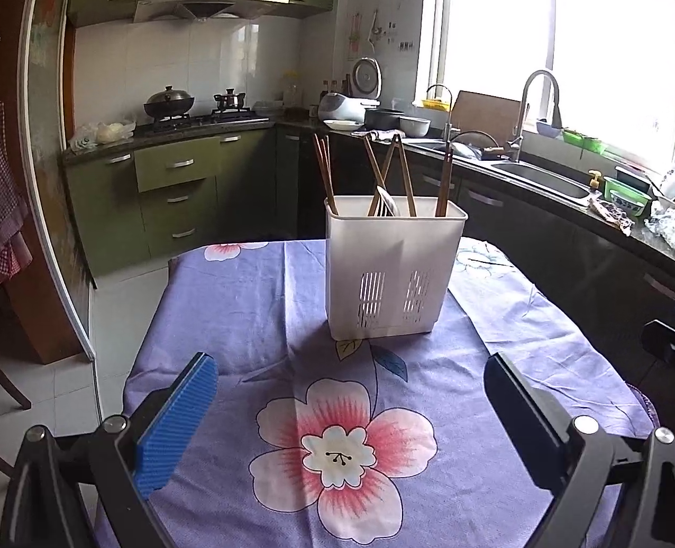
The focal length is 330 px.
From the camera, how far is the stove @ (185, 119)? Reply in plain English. Roughly 172.3 cm from the viewpoint.
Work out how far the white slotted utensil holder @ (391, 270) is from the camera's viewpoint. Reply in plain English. Somewhere near 33.4 cm.
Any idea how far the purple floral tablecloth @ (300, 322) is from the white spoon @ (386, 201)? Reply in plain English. Just about 18.3 cm.
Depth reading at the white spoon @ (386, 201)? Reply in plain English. Roughly 33.7 cm.
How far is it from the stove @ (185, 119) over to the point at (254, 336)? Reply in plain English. 190.2 cm
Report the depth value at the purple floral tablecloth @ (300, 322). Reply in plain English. Looks like 40.6 cm.
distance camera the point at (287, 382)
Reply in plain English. It's roughly 32.5 cm from the lens.
